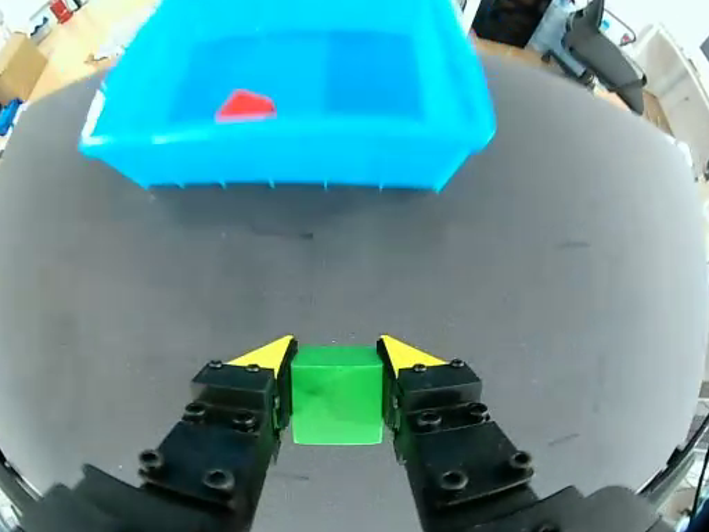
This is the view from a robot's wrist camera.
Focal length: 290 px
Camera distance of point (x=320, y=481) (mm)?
approx. 151 mm
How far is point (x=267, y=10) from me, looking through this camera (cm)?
approx. 16.2 cm
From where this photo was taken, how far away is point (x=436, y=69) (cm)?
approx. 14.4 cm
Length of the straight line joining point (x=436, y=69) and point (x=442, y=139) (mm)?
approx. 74 mm
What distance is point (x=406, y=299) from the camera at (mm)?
approx. 168 mm
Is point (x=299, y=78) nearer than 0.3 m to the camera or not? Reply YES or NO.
YES
